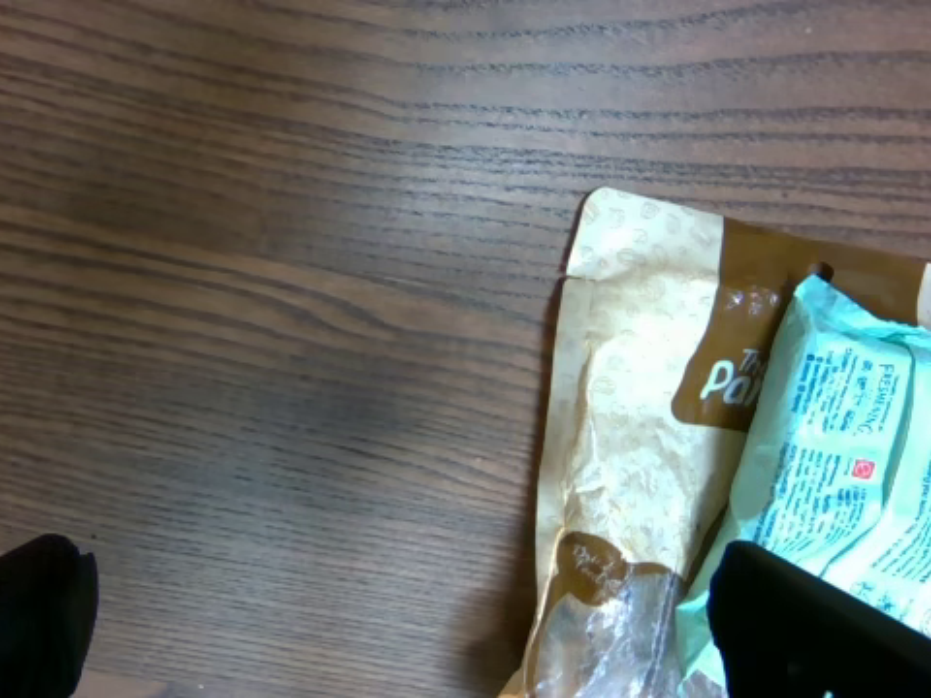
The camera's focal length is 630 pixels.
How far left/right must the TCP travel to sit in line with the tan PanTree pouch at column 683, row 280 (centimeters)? 9.0 to the right
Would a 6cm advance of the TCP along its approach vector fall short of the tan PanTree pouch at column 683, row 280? yes
